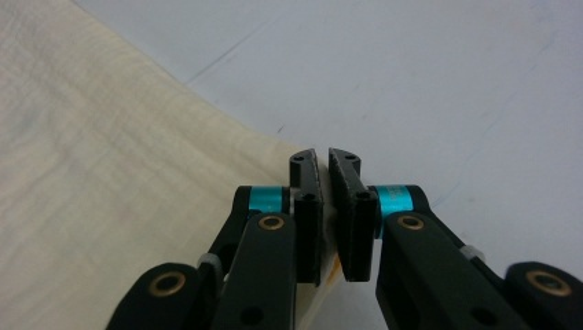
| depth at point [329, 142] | 134mm |
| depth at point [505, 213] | 114mm |
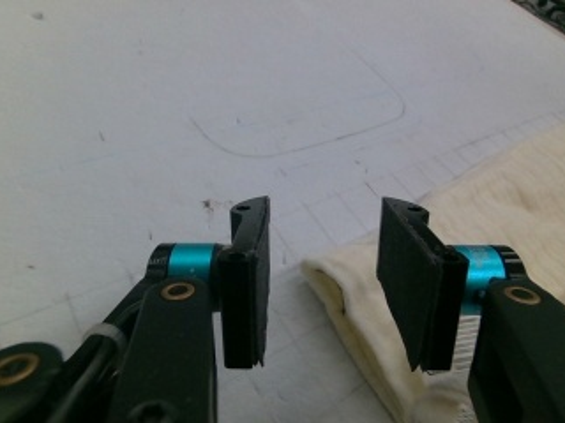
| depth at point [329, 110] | 227mm |
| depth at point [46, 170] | 152mm |
